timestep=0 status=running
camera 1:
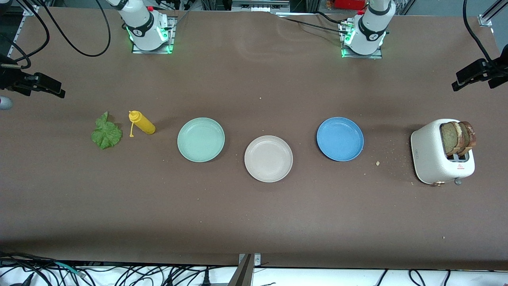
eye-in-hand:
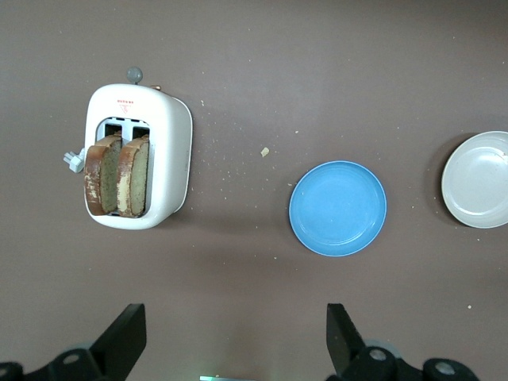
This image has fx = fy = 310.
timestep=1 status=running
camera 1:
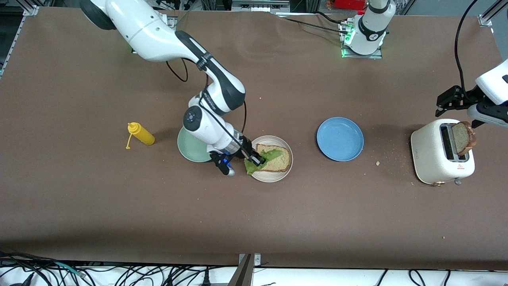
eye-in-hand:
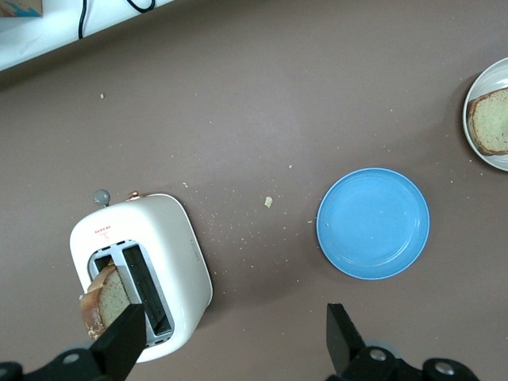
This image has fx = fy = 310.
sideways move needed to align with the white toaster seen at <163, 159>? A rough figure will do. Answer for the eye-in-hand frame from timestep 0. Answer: Left: 131 millimeters
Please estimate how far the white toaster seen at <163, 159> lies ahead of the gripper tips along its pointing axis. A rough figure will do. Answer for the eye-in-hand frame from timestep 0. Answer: 308 millimeters
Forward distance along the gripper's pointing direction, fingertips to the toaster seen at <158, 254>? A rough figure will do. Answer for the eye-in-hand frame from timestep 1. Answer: 245 millimeters
